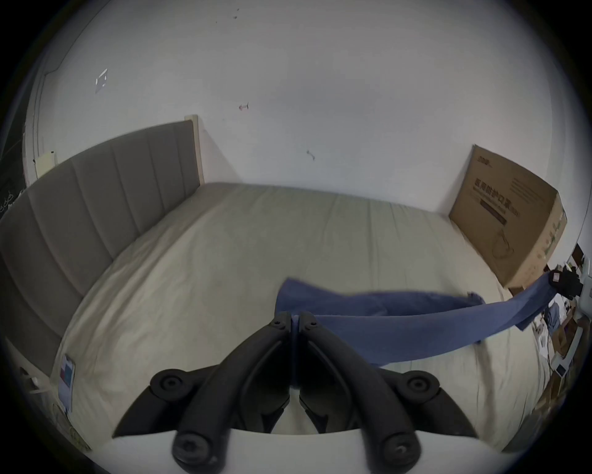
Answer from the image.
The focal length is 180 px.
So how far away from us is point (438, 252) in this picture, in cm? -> 51.4 cm
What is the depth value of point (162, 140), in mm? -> 488 mm
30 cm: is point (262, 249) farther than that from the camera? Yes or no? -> yes
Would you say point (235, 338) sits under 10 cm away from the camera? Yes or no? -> no
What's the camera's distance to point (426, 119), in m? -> 0.563 m
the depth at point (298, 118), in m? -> 0.671 m
